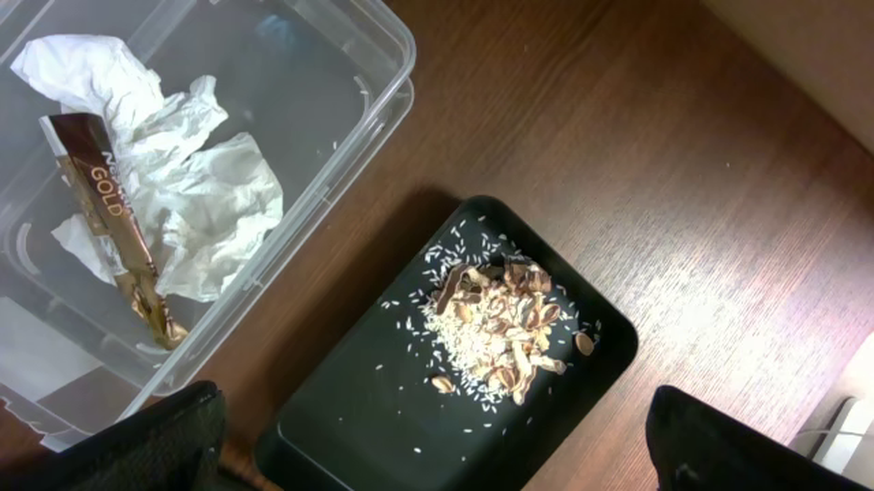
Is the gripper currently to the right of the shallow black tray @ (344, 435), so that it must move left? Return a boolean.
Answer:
true
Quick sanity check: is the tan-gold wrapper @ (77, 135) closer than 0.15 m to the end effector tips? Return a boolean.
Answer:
false
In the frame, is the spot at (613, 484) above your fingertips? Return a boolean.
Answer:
False.
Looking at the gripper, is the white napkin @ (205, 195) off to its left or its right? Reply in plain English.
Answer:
The answer is left.
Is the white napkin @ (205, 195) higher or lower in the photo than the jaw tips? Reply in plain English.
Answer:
The white napkin @ (205, 195) is higher in the photo.
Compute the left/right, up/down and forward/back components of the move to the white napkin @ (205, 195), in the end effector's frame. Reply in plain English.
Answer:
It's 0.169 m to the left, 0.031 m down and 0.237 m forward.
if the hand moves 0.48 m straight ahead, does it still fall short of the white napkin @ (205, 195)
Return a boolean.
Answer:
false
